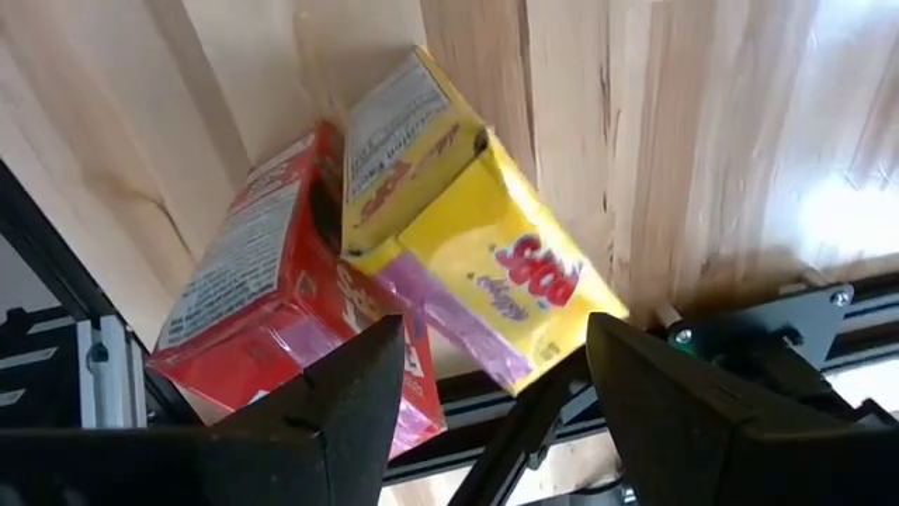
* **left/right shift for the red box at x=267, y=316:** 5.5 cm left
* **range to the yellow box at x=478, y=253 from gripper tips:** 2.0 cm
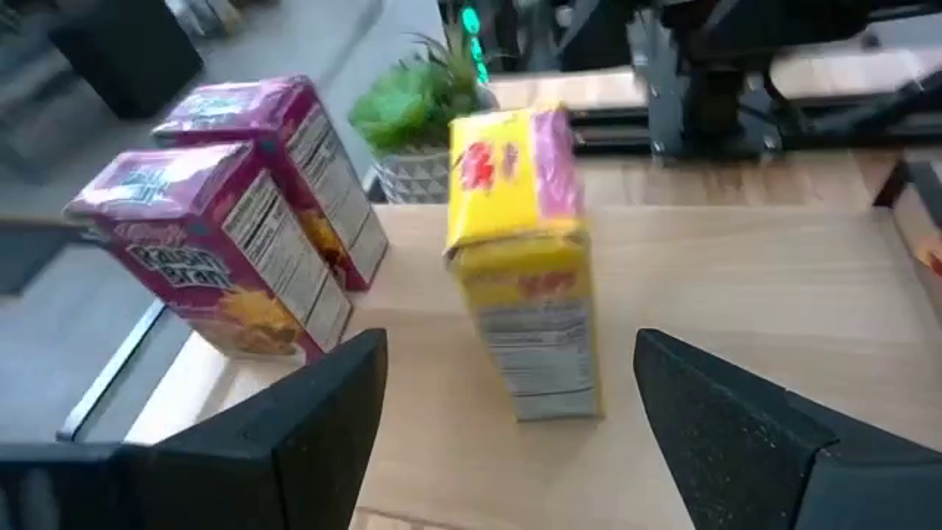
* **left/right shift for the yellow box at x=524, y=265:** 0.4 cm right
